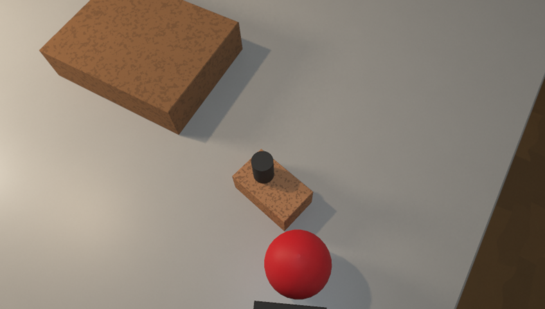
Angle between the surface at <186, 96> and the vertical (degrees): 0 degrees
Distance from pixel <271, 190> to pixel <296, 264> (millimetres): 81 mm
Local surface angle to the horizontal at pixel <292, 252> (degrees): 12 degrees
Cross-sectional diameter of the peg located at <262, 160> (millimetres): 20 mm
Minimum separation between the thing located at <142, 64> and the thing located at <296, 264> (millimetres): 160 mm
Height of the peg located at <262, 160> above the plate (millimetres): 28 mm
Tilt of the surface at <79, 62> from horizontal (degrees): 0 degrees
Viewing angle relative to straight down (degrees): 27 degrees
